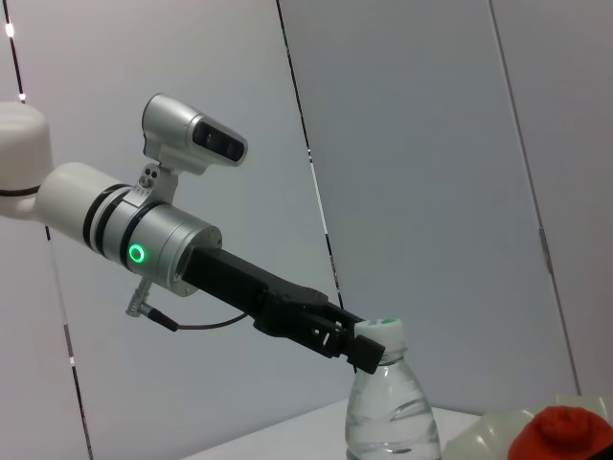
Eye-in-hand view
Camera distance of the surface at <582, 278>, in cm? 57.3 cm
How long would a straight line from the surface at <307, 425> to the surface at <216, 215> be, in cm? 33.5 cm
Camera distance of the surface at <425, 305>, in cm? 77.9 cm
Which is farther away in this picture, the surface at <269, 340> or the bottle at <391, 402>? The surface at <269, 340>
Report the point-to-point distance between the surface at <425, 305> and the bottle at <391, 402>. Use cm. 42.7 cm
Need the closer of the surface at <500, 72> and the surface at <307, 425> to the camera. The surface at <500, 72>
